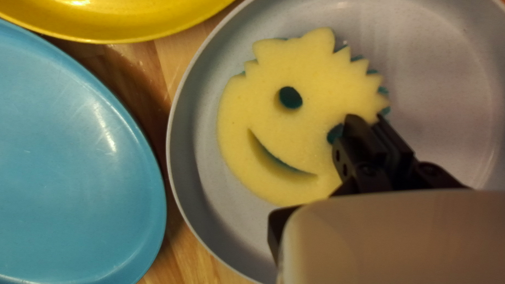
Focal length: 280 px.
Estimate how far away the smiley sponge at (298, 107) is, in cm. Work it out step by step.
Real size ≈ 9.2 cm
Edge pixels: (249, 189), (333, 51)
Apparent size = √((333 − 249)² + (189 − 51)²) = 162 px
Depth = focal length × real size ÷ apparent size = 280 × 9.2 ÷ 162 = 15.9 cm
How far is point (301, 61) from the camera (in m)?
0.146
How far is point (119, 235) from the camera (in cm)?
23.9
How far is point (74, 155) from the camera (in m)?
0.212
